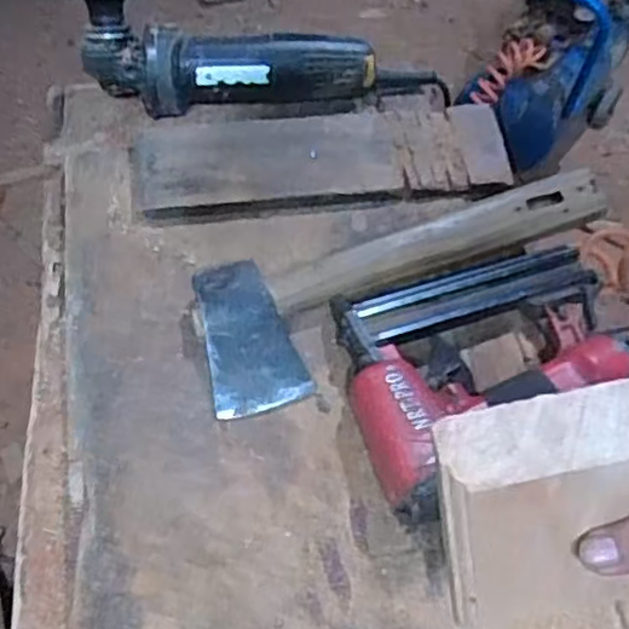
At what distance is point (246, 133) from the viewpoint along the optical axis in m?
0.64

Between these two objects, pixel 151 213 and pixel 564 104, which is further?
pixel 564 104

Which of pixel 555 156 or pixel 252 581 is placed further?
pixel 555 156

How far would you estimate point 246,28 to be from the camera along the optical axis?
7.208ft

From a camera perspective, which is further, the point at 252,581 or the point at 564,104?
the point at 564,104

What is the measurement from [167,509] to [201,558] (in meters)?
0.04

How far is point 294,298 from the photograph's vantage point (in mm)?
549

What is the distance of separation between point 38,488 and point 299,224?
0.956 ft

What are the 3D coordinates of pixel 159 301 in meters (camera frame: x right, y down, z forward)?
(-0.122, -0.010, 0.570)

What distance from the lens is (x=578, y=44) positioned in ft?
5.06

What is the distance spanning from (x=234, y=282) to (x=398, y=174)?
0.18 m

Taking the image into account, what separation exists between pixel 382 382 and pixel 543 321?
6.32 inches

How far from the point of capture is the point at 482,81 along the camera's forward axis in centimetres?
145.7

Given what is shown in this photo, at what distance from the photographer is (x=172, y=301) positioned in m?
0.57

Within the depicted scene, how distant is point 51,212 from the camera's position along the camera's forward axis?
0.64m

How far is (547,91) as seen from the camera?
1.64m

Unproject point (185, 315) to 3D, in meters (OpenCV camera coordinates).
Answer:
(-0.099, 0.001, 0.562)

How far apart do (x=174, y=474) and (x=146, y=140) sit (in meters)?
0.30

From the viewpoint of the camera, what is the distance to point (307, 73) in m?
0.68

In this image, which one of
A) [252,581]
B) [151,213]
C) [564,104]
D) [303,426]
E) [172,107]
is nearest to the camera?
[252,581]

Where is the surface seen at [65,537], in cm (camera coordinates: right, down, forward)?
(-16.7, 14.9, 47.9)

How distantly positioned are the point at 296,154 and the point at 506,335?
23.2cm

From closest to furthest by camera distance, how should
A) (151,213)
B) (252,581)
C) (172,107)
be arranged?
(252,581) → (151,213) → (172,107)
